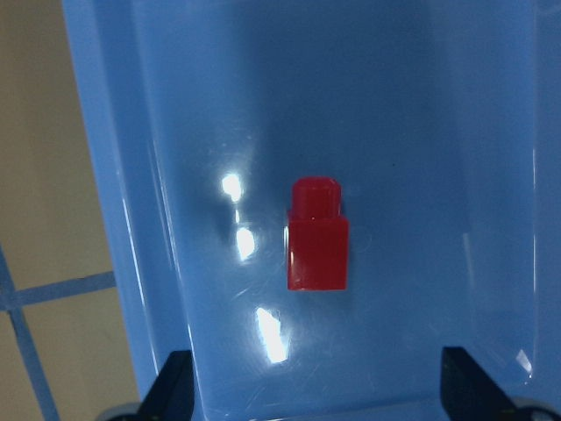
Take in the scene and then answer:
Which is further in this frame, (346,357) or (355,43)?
(346,357)

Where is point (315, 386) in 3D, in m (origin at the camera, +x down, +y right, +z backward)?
(0.111, 0.021, -0.260)

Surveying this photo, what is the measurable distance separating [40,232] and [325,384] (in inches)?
7.70

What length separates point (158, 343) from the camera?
0.746ft

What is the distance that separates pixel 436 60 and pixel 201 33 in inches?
5.11

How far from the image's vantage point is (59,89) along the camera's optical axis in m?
0.22

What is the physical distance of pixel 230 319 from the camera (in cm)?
24.9

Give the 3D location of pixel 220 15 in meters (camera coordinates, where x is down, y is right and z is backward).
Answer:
(-0.105, -0.033, -0.217)

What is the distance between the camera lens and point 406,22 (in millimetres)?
220

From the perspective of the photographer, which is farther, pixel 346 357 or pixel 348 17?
pixel 346 357

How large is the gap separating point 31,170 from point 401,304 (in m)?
0.23

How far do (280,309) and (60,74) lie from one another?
7.12 inches

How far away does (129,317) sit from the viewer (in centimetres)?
22.0

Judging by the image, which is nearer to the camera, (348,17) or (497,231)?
(348,17)

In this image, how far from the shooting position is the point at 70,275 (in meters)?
0.24

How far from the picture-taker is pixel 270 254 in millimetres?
242

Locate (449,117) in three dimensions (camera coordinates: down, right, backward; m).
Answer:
(-0.053, 0.094, -0.230)

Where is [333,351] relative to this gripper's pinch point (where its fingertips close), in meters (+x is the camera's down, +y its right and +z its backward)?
(0.030, 0.019, -0.096)

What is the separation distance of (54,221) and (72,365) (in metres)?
0.09

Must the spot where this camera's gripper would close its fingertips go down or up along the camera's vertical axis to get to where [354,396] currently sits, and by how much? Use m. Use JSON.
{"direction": "down", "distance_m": 0.062}

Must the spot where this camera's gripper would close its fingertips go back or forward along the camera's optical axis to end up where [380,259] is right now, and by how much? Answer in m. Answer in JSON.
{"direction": "forward", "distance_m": 0.085}

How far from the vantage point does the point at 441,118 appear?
0.23 meters

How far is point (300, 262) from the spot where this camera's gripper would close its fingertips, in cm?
6.0

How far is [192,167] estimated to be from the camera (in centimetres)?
23.1

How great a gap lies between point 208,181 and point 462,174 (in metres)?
0.15
